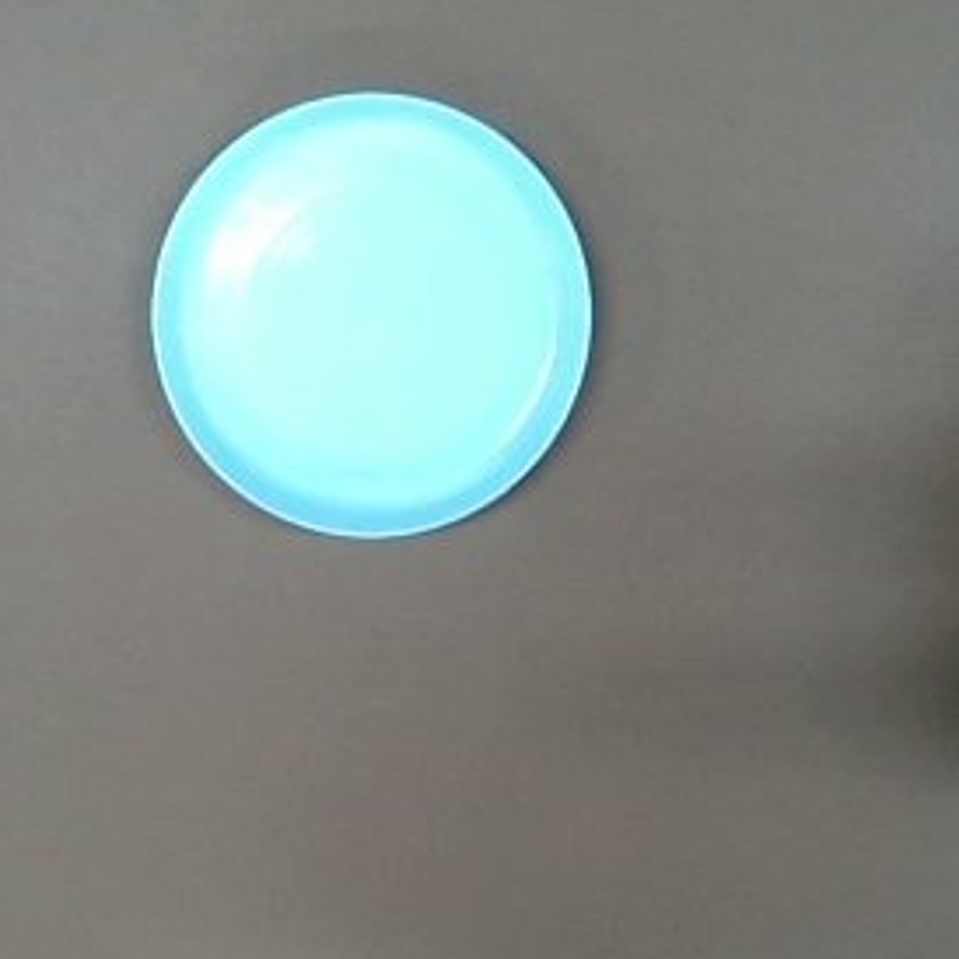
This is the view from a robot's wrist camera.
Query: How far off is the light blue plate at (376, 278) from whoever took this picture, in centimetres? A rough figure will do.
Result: Roughly 58 centimetres
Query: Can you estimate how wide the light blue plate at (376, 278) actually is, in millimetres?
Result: Roughly 184 millimetres
